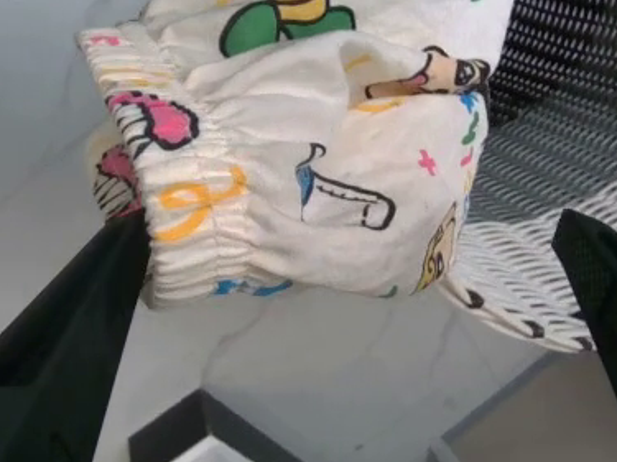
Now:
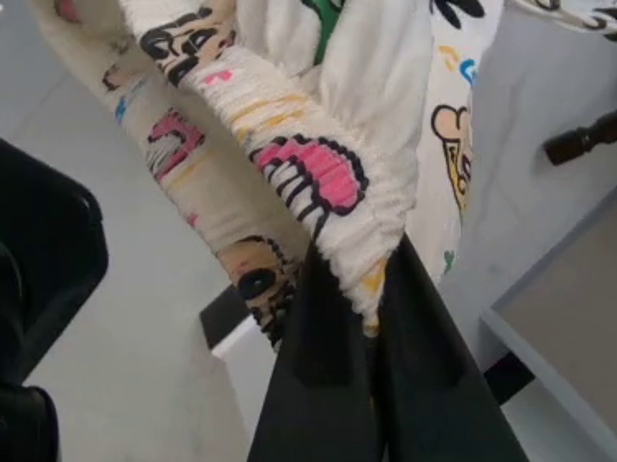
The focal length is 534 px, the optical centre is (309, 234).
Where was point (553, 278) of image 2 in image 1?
[507, 416]
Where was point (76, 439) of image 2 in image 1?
out of view
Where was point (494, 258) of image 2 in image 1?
[449, 392]
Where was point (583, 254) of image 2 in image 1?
[538, 394]
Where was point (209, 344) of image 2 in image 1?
out of view
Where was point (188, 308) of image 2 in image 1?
[117, 432]
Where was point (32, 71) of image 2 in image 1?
out of view
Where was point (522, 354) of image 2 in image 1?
out of view
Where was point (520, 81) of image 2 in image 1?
hidden
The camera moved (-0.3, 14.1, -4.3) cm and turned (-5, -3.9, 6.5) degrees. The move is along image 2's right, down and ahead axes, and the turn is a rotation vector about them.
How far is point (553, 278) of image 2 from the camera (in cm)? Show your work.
Match in image 1: (507, 416)
Lens distortion: small
With the camera's turn undone = (507, 416) rotated by (5, 3.9, -6.5) degrees = (561, 344)
Shift in y = 344 - 278 = 66 px
Pixels from centre = 344 - 234 = 110 px
Depth = (focal length * move down - pixels from centre * move ahead) / shift = (534 * 14.1 - 110 * (-4.3)) / 66 = (7529.4 - (-473)) / 66 = 8002.4 / 66 = 121.2 cm
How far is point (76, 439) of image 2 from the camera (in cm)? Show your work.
Match in image 1: out of view, so can't triangulate
Depth by eye: about 99.6 cm
